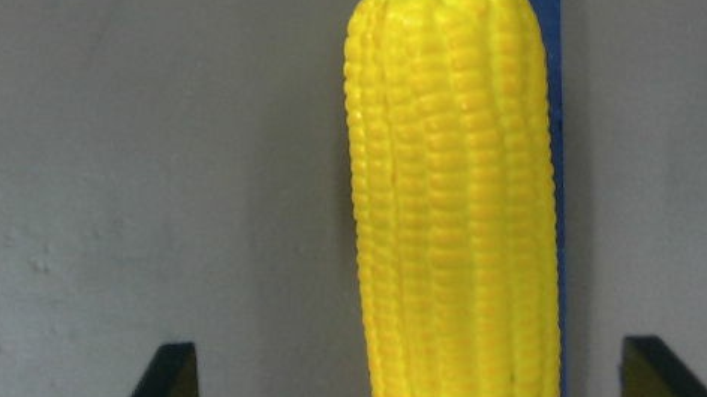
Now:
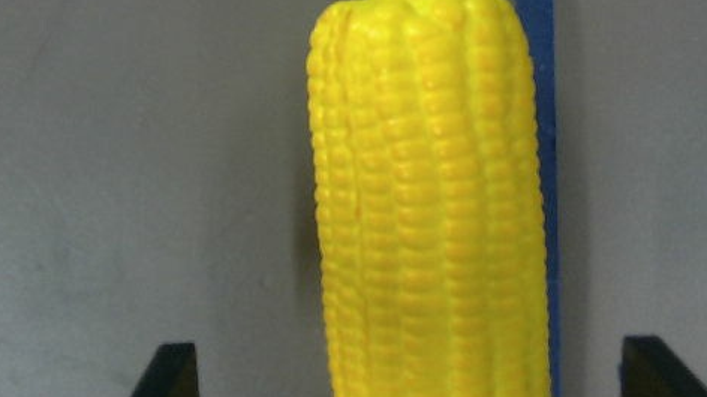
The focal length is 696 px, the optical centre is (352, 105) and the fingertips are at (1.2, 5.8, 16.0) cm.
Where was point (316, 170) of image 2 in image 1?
[352, 144]
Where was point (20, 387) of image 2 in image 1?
[77, 344]
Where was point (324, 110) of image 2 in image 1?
[361, 89]
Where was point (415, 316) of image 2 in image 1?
[443, 269]
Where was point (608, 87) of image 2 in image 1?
[610, 73]
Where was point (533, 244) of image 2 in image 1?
[546, 209]
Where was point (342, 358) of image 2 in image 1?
[376, 311]
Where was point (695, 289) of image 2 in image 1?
[690, 258]
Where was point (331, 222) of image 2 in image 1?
[367, 189]
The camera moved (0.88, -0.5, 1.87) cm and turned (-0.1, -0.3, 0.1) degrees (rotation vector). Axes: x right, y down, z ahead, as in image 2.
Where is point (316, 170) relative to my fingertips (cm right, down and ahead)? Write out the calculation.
Same point in image 1: (352, 144)
Lens distortion: small
Without the rotation = (352, 144) rotated by (0.1, 0.3, -0.1) degrees = (356, 143)
Shift in x = 356 - 316 = 40 px
Pixels from centre = 356 - 352 = 4 px
Depth = (focal length * move right - pixels from centre * move ahead) / shift = (696 * 0.88 - 4 * 1.87) / 40 = (612.48 - 7.48) / 40 = 605 / 40 = 15.1 cm
Right of the camera = (x - centre x) * depth / focal length = (316 - 352) * 15.1 / 696 = -0.8 cm
Down from the camera = (y - centre y) * depth / focal length = (170 - 105) * 15.1 / 696 = 1.4 cm
From the fingertips = (right, down, depth) - fingertips = (-0.8, 1.4, 15.1) - (1.2, 5.8, 16.0) = (-2.0, -4.4, -0.9) cm
Would closing now pinch that exact spot? no
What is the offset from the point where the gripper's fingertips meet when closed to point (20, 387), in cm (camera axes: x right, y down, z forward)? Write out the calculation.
Same point in image 1: (77, 344)
Lens distortion: small
Without the rotation = (77, 344) rotated by (0.1, 0.3, -0.1) degrees = (82, 343)
Shift in x = 82 - 20 = 62 px
Pixels from centre = 82 - 352 = -270 px
Depth = (focal length * move right - pixels from centre * move ahead) / shift = (696 * 0.88 - (-270) * 1.87) / 62 = (612.48 - (-504.9)) / 62 = 1117.38 / 62 = 18.0 cm
Right of the camera = (x - centre x) * depth / focal length = (20 - 352) * 18.0 / 696 = -8.6 cm
Down from the camera = (y - centre y) * depth / focal length = (387 - 105) * 18.0 / 696 = 7.3 cm
From the fingertips = (right, down, depth) - fingertips = (-8.6, 7.3, 18.0) - (1.2, 5.8, 16.0) = (-9.8, 1.5, 2.0) cm
Would closing now pinch that exact spot? no
